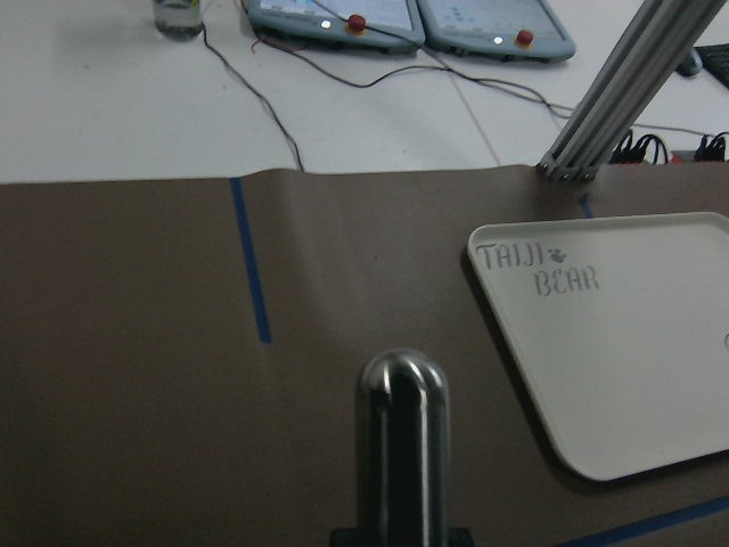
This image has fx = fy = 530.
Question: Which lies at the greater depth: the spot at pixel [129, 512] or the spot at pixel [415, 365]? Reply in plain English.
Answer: Comparing the spot at pixel [415, 365] and the spot at pixel [129, 512], the more distant object is the spot at pixel [129, 512].

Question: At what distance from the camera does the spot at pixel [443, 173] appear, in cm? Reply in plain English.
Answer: From the lens, the spot at pixel [443, 173] is about 61 cm away.

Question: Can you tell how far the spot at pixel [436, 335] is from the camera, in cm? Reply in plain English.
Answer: The picture puts the spot at pixel [436, 335] at a depth of 48 cm.

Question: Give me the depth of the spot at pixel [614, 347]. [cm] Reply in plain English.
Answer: In camera coordinates, the spot at pixel [614, 347] has a depth of 52 cm.

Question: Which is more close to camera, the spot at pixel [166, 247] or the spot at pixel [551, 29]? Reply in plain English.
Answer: Of the two, the spot at pixel [166, 247] and the spot at pixel [551, 29], the one nearest the camera is the spot at pixel [166, 247].

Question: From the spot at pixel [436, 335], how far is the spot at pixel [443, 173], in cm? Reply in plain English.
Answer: The straight-line distance between the spot at pixel [436, 335] and the spot at pixel [443, 173] is 21 cm.

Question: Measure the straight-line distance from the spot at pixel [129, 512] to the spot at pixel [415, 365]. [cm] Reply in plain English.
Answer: The distance from the spot at pixel [129, 512] to the spot at pixel [415, 365] is 31 cm.

